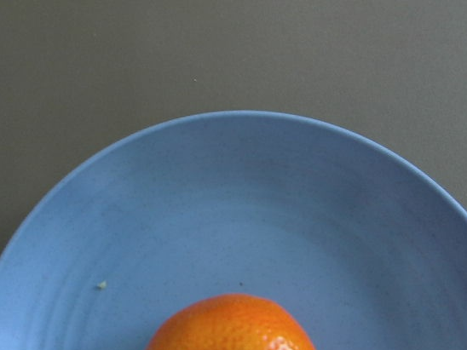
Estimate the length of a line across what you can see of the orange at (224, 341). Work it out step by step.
Physical size ≈ 5.9 cm
Edges: (151, 341), (309, 341)
Size in the image = 309 − 151 = 158 px
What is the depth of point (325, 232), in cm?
18.3
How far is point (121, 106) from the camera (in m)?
0.213
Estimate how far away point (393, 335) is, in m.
0.172
